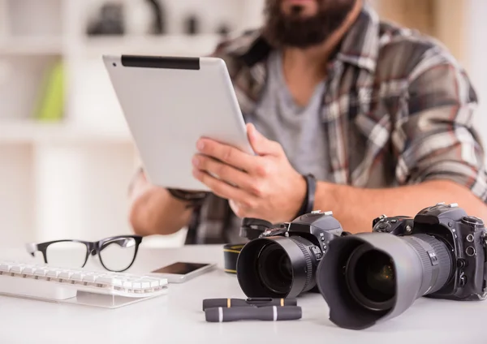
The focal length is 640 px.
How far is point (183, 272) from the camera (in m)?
0.984
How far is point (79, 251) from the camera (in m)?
1.098
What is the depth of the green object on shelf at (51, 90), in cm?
295.3
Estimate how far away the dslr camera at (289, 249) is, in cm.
79.5
